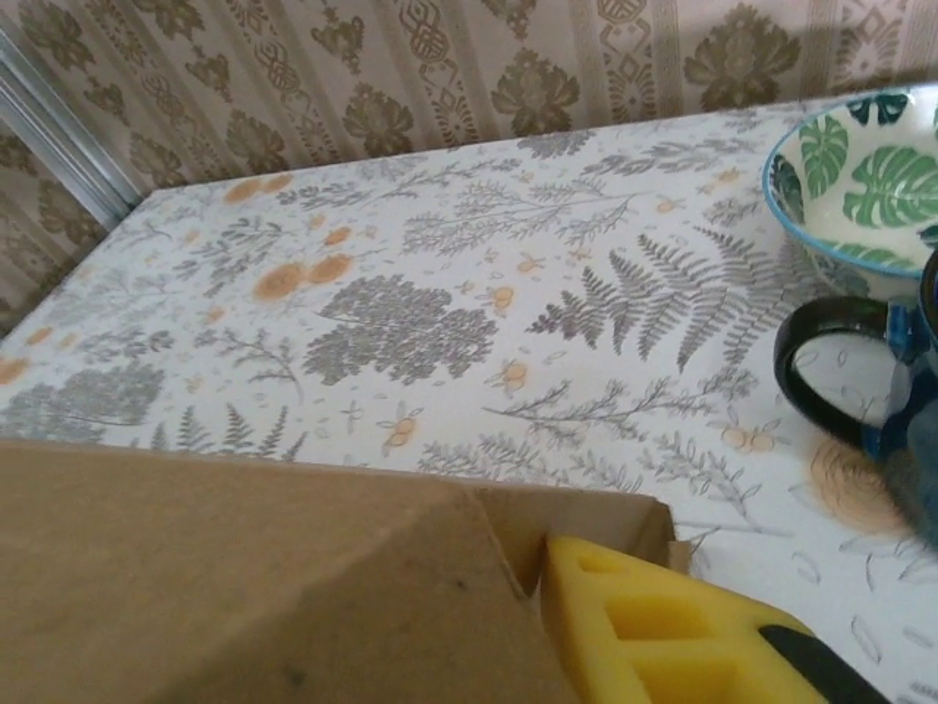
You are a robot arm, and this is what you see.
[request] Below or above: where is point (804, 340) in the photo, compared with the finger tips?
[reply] above
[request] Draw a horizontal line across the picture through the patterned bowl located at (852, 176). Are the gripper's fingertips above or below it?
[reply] below
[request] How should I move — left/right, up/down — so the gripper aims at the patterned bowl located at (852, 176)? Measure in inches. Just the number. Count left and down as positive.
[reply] (-7.1, -1.3)
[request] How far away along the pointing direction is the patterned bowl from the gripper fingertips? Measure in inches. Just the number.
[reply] 8.2
